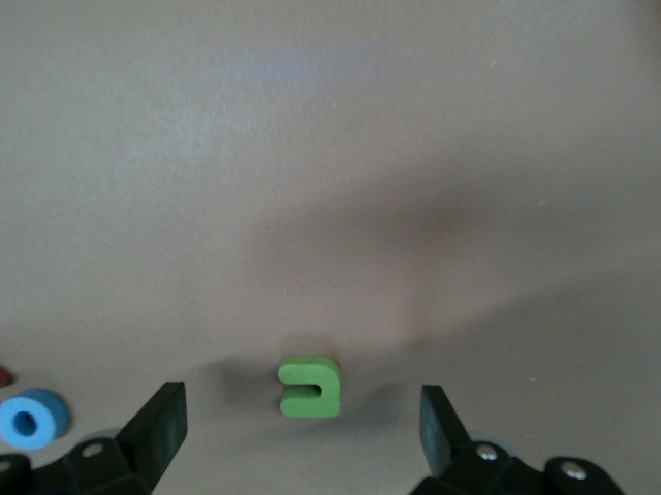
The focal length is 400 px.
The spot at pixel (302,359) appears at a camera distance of 6.3 inches.
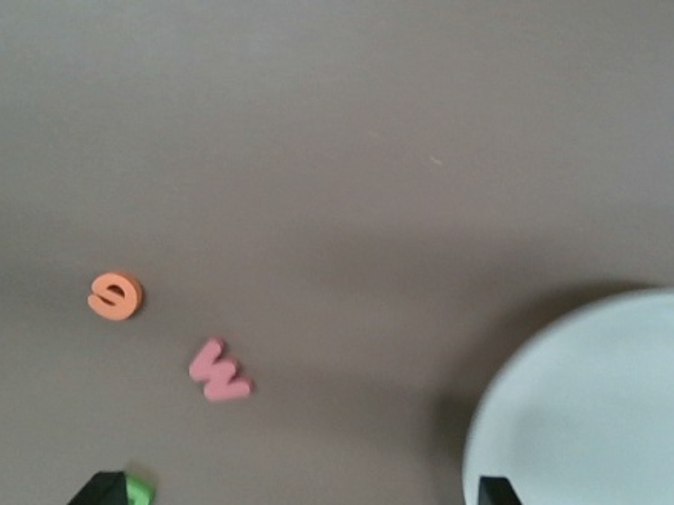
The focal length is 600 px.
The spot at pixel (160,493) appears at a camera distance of 13.9 inches.
